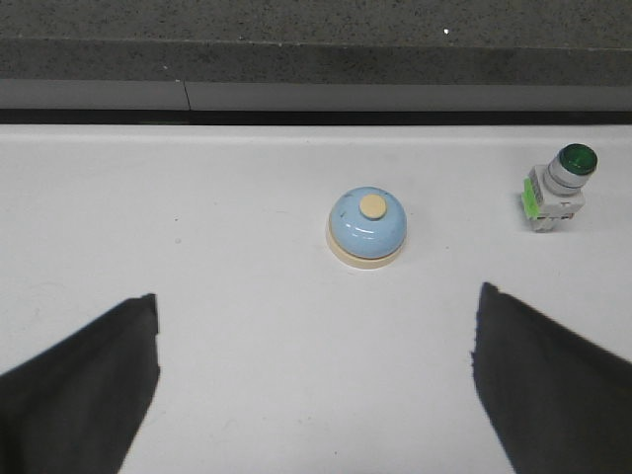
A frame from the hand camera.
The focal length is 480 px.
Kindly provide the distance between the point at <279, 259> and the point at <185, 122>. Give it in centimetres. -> 16.3 centimetres.
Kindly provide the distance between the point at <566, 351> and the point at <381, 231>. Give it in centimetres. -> 27.4 centimetres.
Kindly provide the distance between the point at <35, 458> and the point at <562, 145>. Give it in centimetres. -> 46.9 centimetres.
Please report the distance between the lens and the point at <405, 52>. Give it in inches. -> 14.4 inches.
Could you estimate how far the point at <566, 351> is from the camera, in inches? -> 3.1 inches.
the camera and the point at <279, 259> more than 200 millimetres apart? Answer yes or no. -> Yes.
